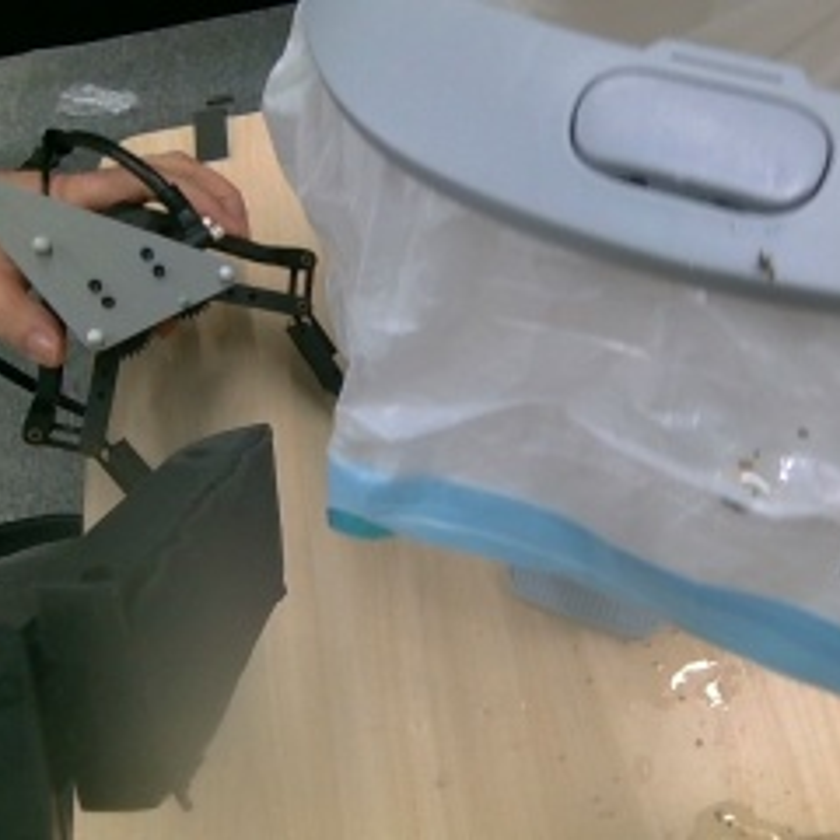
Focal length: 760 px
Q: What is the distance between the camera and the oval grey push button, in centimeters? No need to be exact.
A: 12 centimetres.
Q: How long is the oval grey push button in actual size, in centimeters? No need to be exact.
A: 4 centimetres.
